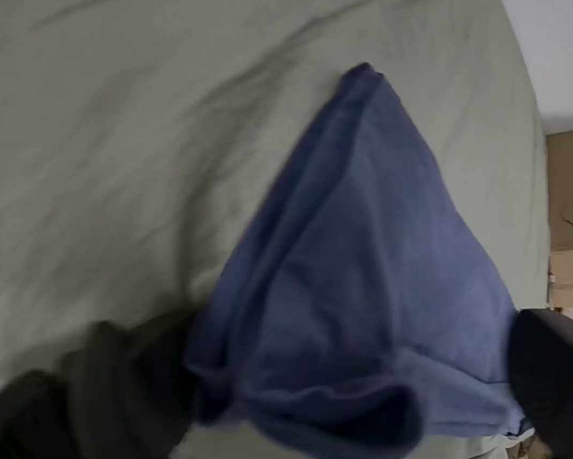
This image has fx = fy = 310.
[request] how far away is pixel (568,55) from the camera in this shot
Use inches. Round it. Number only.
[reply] 24
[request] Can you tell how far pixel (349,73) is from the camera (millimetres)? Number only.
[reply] 144
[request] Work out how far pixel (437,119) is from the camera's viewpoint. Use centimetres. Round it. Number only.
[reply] 21
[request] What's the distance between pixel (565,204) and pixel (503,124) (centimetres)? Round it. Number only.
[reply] 75
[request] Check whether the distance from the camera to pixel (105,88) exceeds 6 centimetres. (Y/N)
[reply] Y
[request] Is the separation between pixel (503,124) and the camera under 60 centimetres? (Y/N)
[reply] Y
